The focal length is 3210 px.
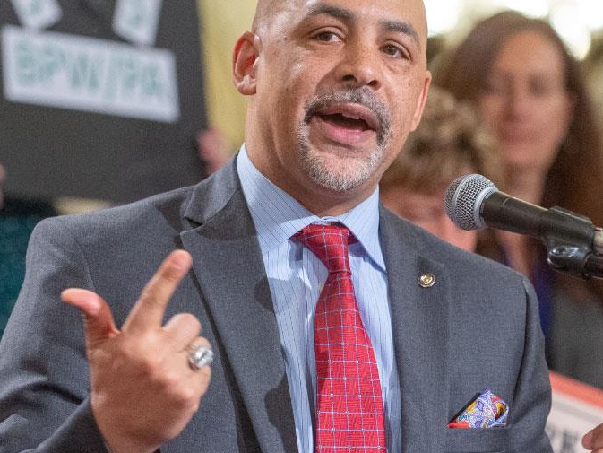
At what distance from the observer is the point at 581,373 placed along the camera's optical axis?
721 cm

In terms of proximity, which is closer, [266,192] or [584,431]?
[266,192]

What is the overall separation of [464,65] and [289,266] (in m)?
3.31

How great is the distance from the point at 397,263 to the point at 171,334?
1.02 m

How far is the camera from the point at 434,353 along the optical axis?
13.7 feet

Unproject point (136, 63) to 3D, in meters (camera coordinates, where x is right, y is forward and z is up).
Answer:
(-0.34, 6.61, 0.34)

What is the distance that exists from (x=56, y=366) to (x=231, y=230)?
0.47m

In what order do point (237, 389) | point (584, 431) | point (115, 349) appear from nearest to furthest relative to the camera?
point (115, 349), point (237, 389), point (584, 431)

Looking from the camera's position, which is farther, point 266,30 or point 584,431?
point 584,431

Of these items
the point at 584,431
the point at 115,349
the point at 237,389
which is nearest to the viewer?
the point at 115,349

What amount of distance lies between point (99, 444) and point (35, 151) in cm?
297

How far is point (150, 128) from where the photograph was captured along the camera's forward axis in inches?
260

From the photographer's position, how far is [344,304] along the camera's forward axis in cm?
407

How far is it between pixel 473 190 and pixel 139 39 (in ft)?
8.78

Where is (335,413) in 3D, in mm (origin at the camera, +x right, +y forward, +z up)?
(42, 3911, -227)

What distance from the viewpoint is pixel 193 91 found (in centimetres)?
679

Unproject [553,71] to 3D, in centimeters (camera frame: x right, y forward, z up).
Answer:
(60, 763, 37)

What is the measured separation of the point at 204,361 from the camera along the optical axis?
3.35m

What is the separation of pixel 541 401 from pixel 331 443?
61cm

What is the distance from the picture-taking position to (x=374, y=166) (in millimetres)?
4159

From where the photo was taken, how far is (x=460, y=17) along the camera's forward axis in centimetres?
2347

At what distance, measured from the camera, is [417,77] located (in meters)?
4.32
